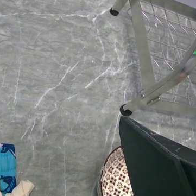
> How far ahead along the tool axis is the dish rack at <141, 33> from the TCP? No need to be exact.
approximately 11 inches
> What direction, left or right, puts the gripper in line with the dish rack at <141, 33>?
right
